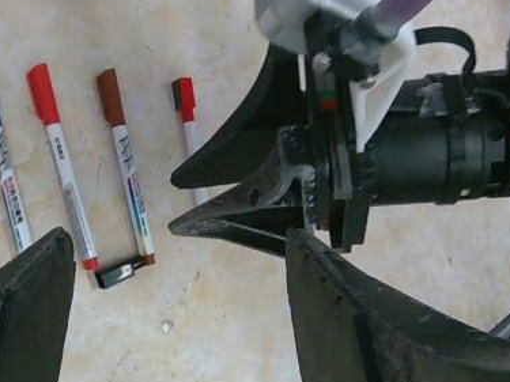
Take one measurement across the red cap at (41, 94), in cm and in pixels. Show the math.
Real size ≈ 4.0 cm
Edge pixels: (35, 66), (49, 124)
Size in pixels = √((49 − 35)² + (124 − 66)²) = 60 px
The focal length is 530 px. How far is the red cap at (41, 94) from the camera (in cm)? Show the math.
Distance = focal length × real size ÷ size in pixels = 530 × 4.0 ÷ 60 = 35.3 cm
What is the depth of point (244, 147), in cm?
27.8
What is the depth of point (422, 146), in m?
0.214
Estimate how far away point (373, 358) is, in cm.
8.1
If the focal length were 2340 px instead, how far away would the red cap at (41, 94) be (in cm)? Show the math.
Distance = focal length × real size ÷ size in pixels = 2340 × 4.0 ÷ 60 = 156.0 cm
